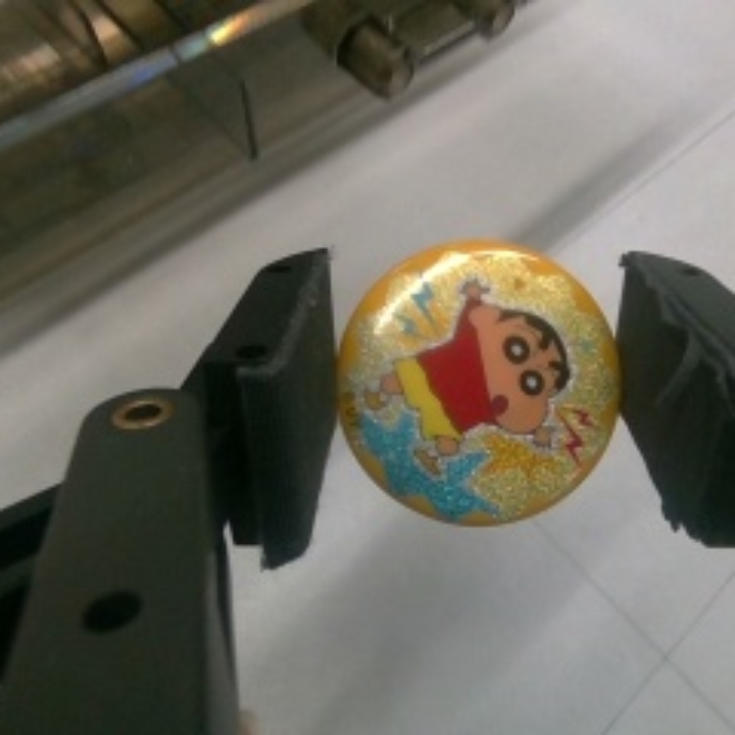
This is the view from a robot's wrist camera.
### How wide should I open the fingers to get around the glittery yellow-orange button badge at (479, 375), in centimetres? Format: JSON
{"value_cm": 3.9}

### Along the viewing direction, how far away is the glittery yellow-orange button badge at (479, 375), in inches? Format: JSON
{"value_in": 3.6}

